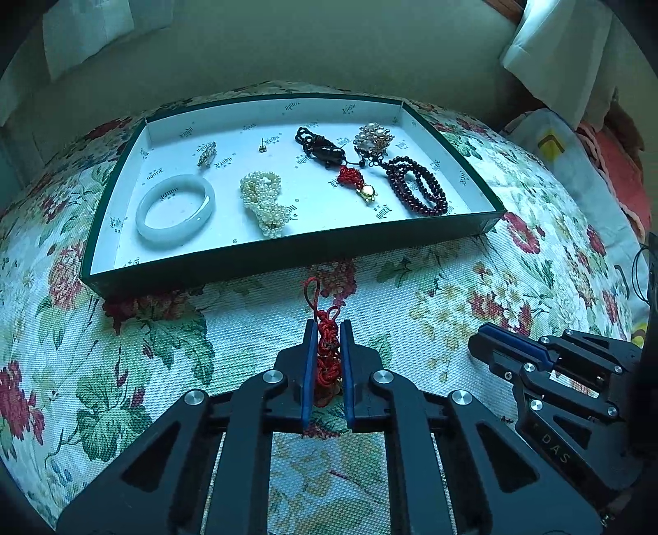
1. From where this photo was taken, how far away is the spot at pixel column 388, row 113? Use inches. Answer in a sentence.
In camera coordinates, the spot at pixel column 388, row 113 has a depth of 11.4 inches.
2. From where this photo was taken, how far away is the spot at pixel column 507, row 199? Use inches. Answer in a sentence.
In camera coordinates, the spot at pixel column 507, row 199 has a depth of 10.3 inches.
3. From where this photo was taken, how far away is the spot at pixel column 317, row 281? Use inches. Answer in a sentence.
In camera coordinates, the spot at pixel column 317, row 281 has a depth of 6.2 inches.
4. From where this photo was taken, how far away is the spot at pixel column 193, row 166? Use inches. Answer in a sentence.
In camera coordinates, the spot at pixel column 193, row 166 has a depth of 8.0 inches.
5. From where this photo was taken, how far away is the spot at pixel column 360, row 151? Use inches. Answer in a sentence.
In camera coordinates, the spot at pixel column 360, row 151 has a depth of 8.9 inches.
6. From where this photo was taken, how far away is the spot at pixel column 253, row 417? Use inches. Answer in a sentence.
In camera coordinates, the spot at pixel column 253, row 417 has a depth of 2.3 inches.
